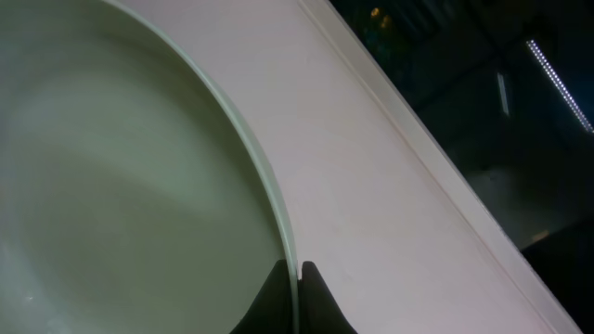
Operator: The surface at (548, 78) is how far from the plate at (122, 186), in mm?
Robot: About 1360 mm.
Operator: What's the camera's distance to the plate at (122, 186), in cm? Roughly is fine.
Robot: About 12 cm.
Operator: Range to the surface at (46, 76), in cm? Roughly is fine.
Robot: About 12 cm.
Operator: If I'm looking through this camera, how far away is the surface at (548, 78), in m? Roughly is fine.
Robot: About 1.04 m.
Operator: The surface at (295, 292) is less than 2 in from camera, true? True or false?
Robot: False.
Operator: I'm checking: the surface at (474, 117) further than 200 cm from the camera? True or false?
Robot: False.
